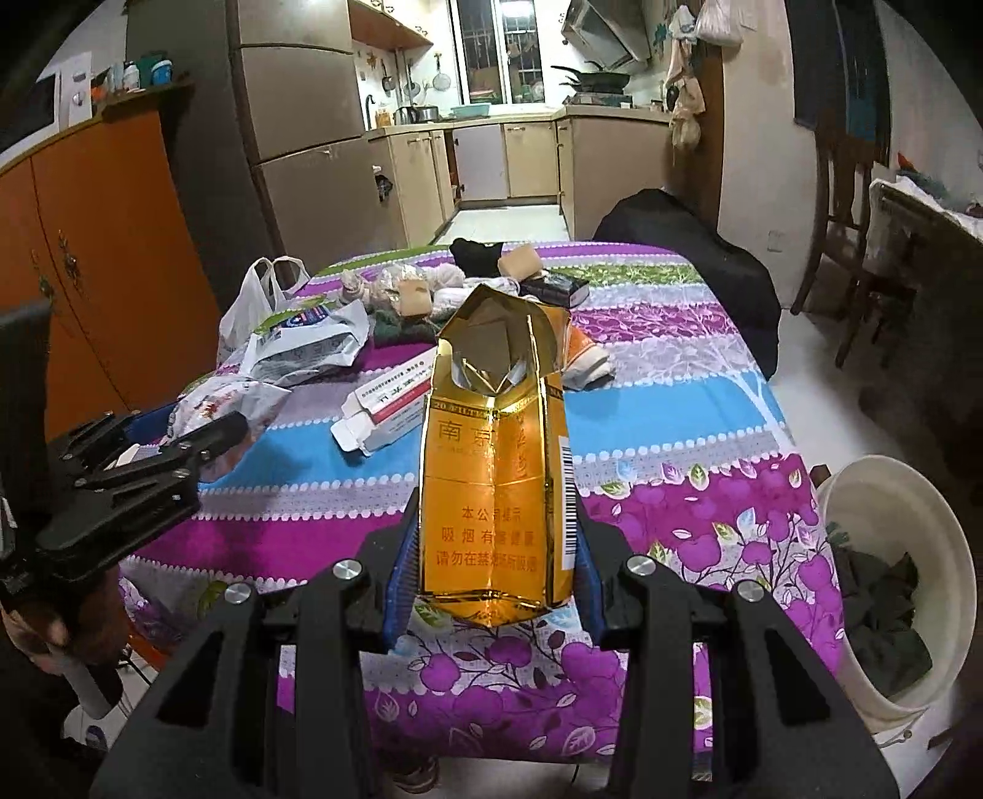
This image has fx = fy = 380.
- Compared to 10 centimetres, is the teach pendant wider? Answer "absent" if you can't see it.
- absent
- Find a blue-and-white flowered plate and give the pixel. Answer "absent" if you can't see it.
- absent
